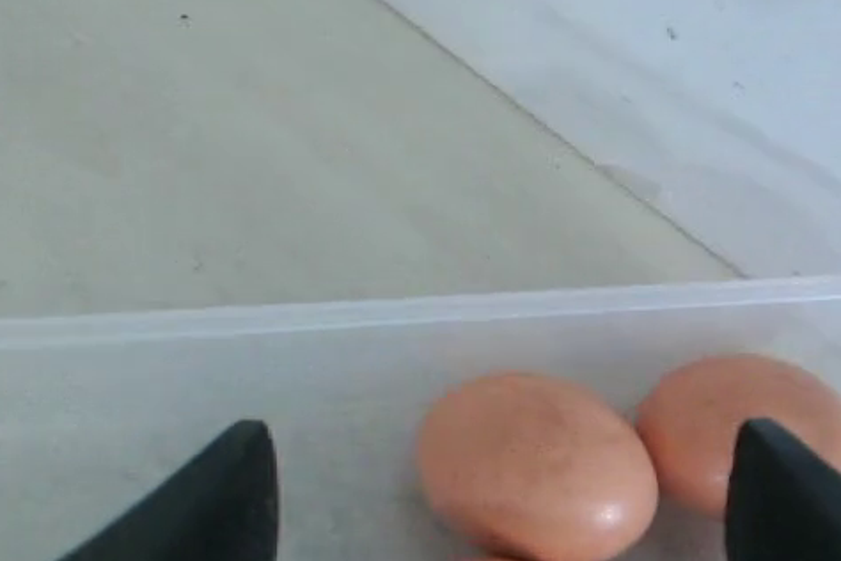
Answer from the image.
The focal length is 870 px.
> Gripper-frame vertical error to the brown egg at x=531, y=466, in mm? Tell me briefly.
Move the gripper 39 millimeters down.
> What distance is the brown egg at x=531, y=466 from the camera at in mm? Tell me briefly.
It's about 191 millimeters away.
